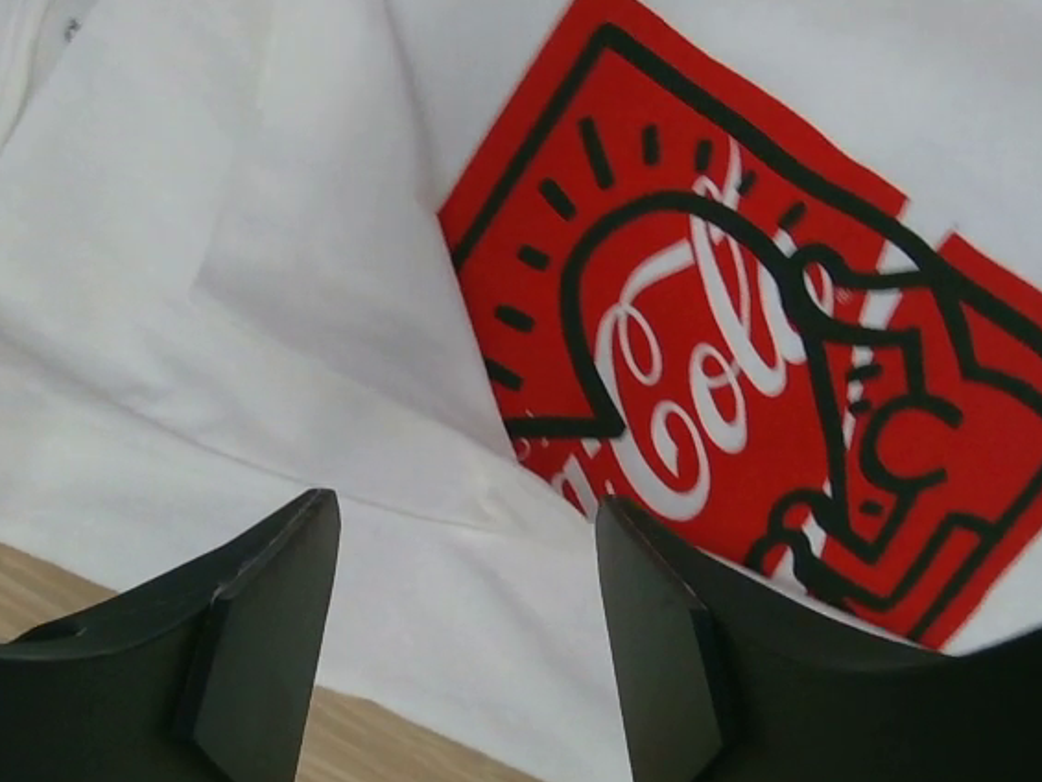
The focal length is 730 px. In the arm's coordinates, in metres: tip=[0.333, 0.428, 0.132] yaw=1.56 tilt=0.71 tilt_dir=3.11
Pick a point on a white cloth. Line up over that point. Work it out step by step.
White cloth: pixel (183, 318)
Spot straight below the gripper: (461, 422)
Error right in the image ≈ -0.095 m
Error up in the image ≈ 0.035 m
Image right, in the arm's axes = (cos(yaw), sin(yaw)) = (cos(1.56), sin(1.56)) = (0.011, 1.000)
Image up, in the arm's axes = (-sin(yaw), cos(yaw)) = (-1.000, 0.011)
Move = error right * image right + error up * image up = -0.095 * (0.011, 1.000) + 0.035 * (-1.000, 0.011) = (-0.036, -0.095) m
Goal = tip + move = (0.333, 0.428) + (-0.036, -0.095) = (0.297, 0.333) m
Length of the move = sqrt((-0.036)^2 + (-0.095)^2) = 0.102 m
Lined up already (within 0.02 m)? 0.102 >= 0.02, so no
